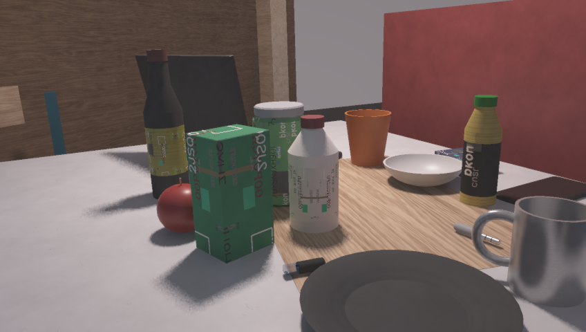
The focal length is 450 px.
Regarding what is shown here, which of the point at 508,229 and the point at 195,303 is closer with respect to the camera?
the point at 195,303

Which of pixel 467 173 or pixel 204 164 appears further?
pixel 467 173

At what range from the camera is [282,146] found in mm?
641

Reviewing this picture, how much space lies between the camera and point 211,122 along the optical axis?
825mm

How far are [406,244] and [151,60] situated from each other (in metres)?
0.450

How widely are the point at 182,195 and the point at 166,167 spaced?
0.153 m

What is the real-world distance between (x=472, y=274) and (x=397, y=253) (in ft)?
0.255

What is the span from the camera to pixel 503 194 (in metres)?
0.673

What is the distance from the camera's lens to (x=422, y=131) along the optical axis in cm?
129.5

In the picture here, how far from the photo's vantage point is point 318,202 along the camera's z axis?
22.34 inches

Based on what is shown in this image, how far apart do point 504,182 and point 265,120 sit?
0.418 metres

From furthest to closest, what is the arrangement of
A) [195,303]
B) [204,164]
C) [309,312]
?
1. [204,164]
2. [195,303]
3. [309,312]

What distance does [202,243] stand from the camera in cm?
53.6

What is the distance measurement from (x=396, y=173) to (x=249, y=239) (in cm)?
30.9

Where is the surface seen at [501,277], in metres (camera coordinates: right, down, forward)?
(0.212, 0.114, 0.460)

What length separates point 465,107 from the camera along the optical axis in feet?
3.750

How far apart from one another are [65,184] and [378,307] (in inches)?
25.40

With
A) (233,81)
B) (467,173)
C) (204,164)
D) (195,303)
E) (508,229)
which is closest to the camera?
(195,303)

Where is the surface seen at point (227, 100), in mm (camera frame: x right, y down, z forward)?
(-111, -110, 759)

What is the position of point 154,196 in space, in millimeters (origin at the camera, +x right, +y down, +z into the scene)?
(-223, 50, 729)

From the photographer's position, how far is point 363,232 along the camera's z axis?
577 millimetres

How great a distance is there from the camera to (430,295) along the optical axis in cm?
42.4
